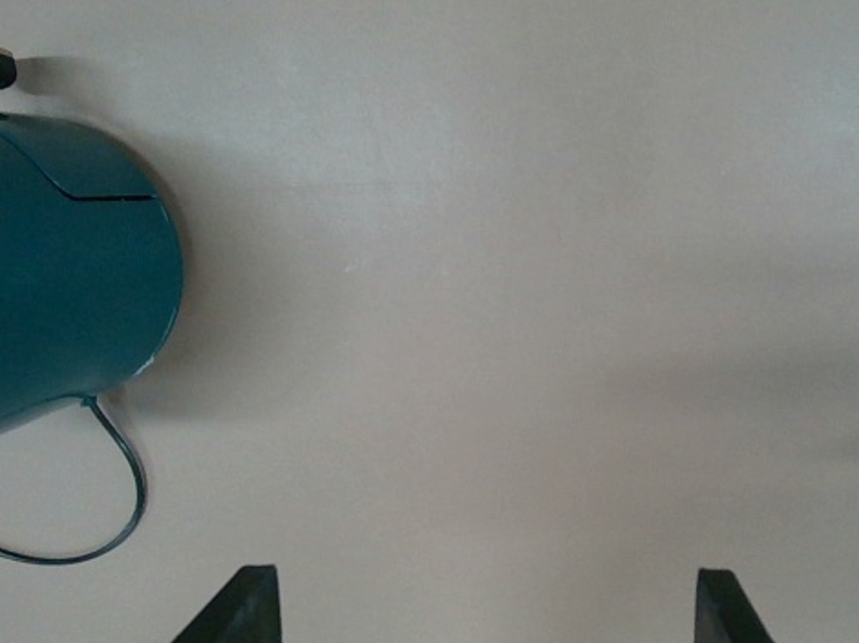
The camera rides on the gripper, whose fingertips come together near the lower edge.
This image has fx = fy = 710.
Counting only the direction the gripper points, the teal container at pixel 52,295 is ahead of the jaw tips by 10.7 inches.
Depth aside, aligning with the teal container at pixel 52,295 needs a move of 11.2 inches to the left and 2.8 inches up.
